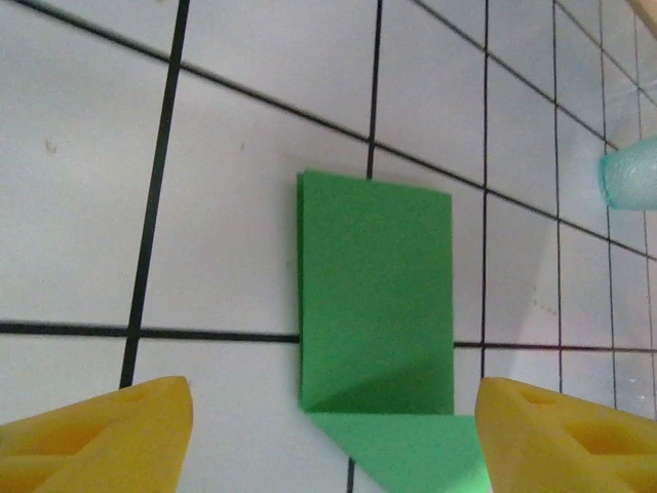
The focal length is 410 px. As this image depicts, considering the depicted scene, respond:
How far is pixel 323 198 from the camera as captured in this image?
0.598 feet

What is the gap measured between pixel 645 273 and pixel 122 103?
0.51m

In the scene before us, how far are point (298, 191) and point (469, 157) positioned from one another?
0.13 m

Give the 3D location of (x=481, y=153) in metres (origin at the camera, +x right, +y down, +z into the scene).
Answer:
(0.102, -0.063, 0.266)

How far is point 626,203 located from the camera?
0.37 m

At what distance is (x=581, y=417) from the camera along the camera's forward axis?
0.07 metres

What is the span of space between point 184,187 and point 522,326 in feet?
0.78

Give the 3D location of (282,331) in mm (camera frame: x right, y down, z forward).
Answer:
(-18, 34, 169)

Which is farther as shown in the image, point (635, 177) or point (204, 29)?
point (635, 177)

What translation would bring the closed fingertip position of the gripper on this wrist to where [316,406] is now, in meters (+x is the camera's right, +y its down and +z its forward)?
(-0.006, 0.033, 0.079)

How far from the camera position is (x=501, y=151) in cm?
28.1

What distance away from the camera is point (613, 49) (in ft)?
1.41

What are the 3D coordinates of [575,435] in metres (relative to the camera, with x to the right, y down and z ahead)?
(0.042, 0.032, 0.068)

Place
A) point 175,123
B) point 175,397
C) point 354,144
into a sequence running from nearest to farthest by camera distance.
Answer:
1. point 175,397
2. point 175,123
3. point 354,144

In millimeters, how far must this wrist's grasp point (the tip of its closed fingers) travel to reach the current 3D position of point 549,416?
44

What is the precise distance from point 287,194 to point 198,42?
6.9 centimetres

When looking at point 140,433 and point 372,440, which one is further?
point 372,440

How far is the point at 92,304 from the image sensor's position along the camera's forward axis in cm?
13.0

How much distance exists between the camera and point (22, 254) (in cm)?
12.0

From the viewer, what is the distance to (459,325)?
237 mm

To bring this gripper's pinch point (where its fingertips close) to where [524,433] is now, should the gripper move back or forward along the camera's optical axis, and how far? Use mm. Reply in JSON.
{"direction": "back", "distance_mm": 21}

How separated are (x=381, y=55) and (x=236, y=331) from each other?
0.16m

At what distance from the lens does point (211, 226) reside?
0.15 m

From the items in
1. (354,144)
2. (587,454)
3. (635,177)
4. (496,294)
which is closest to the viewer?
(587,454)

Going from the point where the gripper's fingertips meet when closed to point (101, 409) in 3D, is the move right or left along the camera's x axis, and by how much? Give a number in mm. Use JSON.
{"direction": "left", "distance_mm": 43}

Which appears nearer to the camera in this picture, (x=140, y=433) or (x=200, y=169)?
(x=140, y=433)

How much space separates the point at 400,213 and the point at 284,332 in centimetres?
8.7
